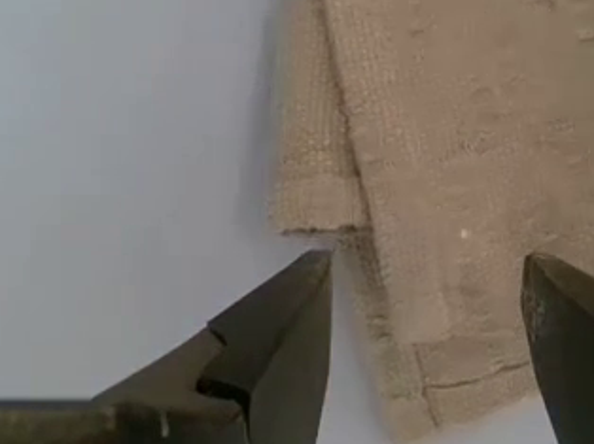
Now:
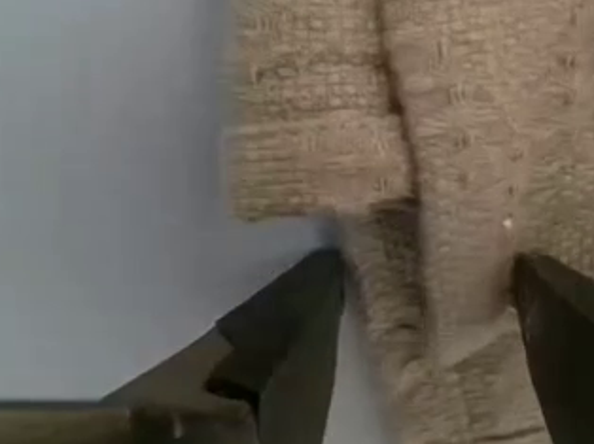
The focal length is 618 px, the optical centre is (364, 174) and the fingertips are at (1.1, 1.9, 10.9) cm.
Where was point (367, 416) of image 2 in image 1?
[355, 367]
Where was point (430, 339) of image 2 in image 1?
[395, 323]
